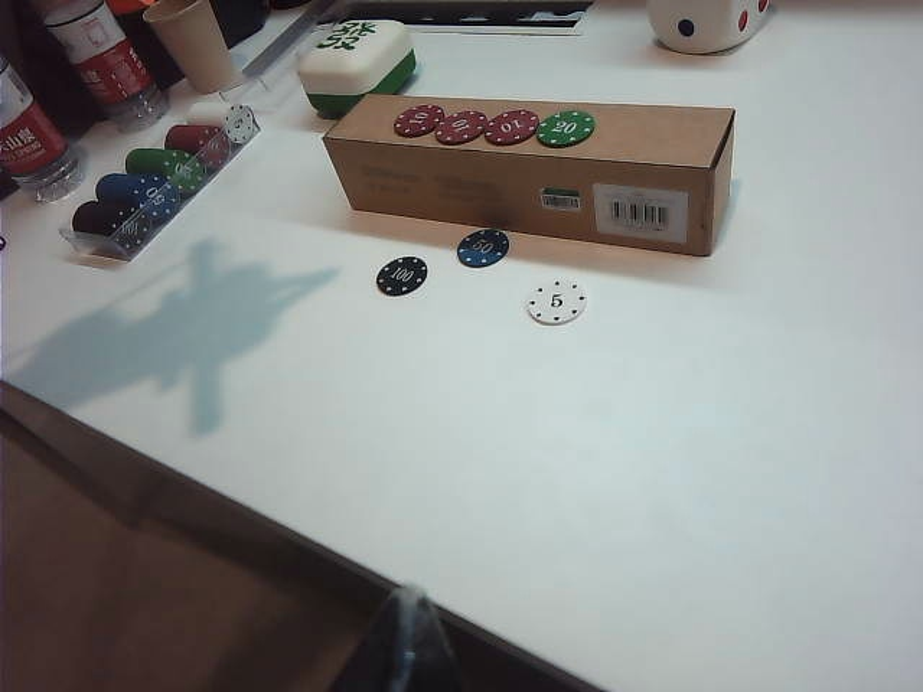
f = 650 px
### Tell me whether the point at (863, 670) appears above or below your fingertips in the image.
In the image, the point at (863, 670) is below the fingertips.

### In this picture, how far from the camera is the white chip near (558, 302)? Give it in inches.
That's 16.9 in.

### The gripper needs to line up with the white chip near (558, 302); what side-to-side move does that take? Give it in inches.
For the white chip near (558, 302): 2.4 in right.

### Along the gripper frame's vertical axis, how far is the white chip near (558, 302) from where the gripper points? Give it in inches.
You'd move 4.7 in down.

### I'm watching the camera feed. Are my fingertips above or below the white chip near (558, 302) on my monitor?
In the camera image, the fingertips are below the white chip near (558, 302).

